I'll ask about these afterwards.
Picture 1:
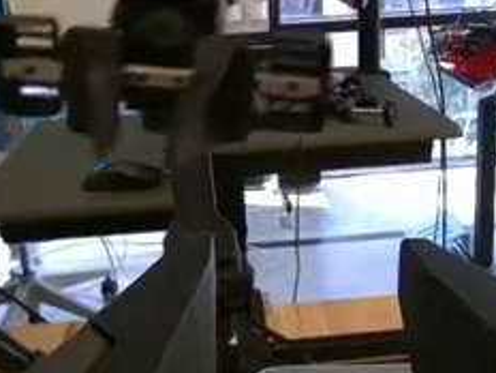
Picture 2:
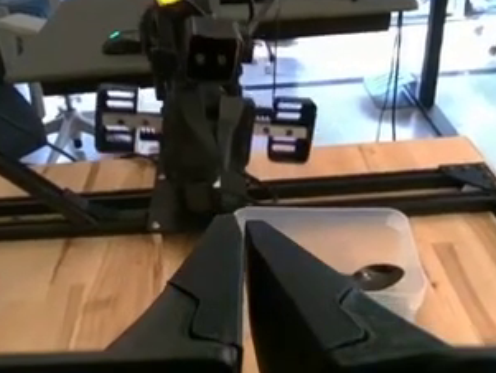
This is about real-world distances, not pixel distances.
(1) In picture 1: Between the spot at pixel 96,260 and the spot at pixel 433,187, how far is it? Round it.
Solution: I'd say 1.7 m.
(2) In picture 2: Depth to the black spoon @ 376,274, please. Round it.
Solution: Close to 0.6 m.
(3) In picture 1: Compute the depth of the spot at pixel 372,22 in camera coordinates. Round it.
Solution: It's 1.3 m away.
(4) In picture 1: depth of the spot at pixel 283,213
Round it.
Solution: The camera is 3.4 m from the spot at pixel 283,213.
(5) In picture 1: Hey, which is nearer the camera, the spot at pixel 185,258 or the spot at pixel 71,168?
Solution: The closer one is the spot at pixel 185,258.
